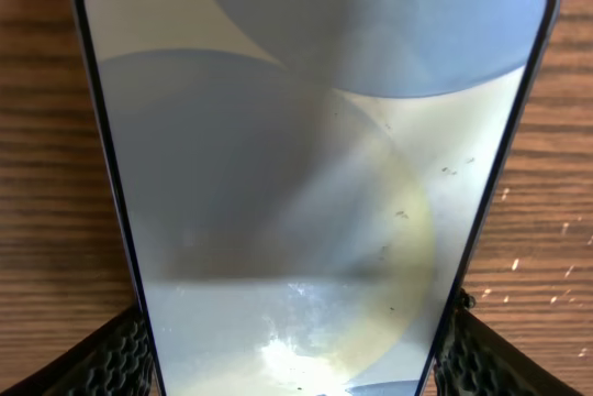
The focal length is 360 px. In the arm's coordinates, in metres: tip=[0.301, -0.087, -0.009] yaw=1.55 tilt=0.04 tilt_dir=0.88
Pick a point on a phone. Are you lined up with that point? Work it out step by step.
Phone: at (309, 119)
Spot straight below the gripper: (276, 325)
Gap right in the image ≈ 0.006 m
Gap up in the image ≈ 0.057 m
Image right, in the arm's axes = (cos(yaw), sin(yaw)) = (cos(1.55), sin(1.55)) = (0.021, 1.000)
Image up, in the arm's axes = (-sin(yaw), cos(yaw)) = (-1.000, 0.021)
Move = gap right × image right + gap up × image up = 0.006 × (0.021, 1.000) + 0.057 × (-1.000, 0.021) = (-0.057, 0.007) m
New position = tip + move = (0.301, -0.087) + (-0.057, 0.007) = (0.244, -0.080) m
Distance to move = √((-0.057)² + 0.007²) = 0.057 m
Lined up (within 0.02 m)? 0.057 ≥ 0.02, so no
